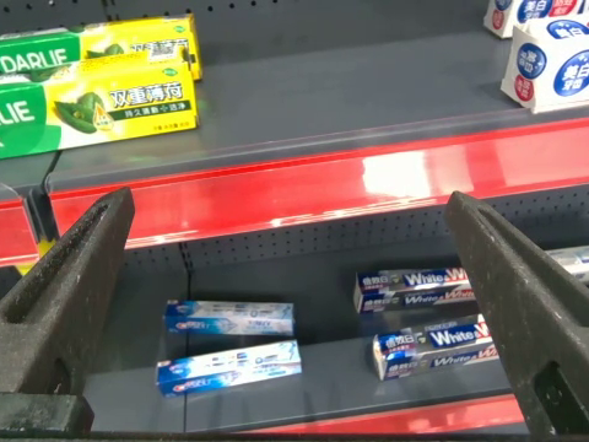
Compared with the spot at (151, 128), is the spot at (367, 237) closer to the camera? Yes or no? no
Let me know the depth of the spot at (585, 267). In cm, please. 63.1
What distance separates the spot at (176, 26) from the camera (cm)? 30.6
What's the camera depth reading for the spot at (172, 31) (cm)? 30.4
